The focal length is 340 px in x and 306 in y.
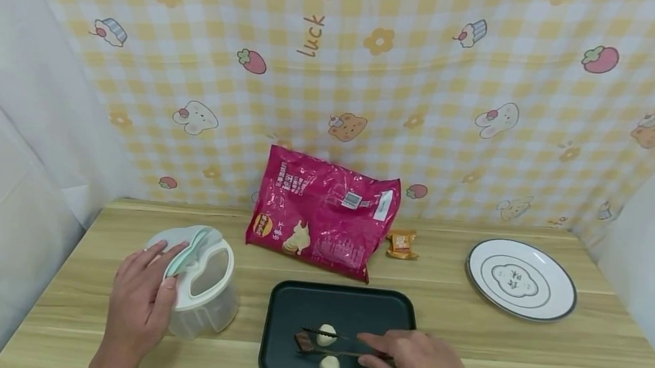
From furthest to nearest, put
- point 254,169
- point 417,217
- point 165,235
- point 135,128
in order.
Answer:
1. point 417,217
2. point 254,169
3. point 135,128
4. point 165,235

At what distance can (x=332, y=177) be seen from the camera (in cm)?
63.0

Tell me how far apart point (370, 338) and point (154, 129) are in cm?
50.0

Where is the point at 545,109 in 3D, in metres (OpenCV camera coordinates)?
(0.345, -0.131, 0.570)

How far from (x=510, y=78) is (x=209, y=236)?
0.51 m

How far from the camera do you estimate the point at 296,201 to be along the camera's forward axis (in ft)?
2.08

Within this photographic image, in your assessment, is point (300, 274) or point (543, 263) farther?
point (543, 263)

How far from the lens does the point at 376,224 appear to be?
0.60m

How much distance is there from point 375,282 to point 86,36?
2.045 ft

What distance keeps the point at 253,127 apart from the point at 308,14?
0.23 meters

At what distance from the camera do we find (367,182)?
64.3 centimetres

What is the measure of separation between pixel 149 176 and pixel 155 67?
270 millimetres

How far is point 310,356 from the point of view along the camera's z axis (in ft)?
1.65

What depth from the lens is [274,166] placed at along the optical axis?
65.0 cm

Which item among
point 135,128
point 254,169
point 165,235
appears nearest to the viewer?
point 165,235

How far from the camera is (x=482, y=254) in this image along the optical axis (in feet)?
2.23

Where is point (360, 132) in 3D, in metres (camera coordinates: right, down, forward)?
(0.056, -0.100, 0.604)

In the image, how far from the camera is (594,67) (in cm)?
52.7

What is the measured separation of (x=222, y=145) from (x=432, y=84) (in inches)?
14.64

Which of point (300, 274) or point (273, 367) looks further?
point (300, 274)

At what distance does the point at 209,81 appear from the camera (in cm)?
51.8

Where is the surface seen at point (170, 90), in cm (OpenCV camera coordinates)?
(-24.5, -16.2, 51.8)

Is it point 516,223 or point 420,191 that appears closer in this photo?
point 420,191
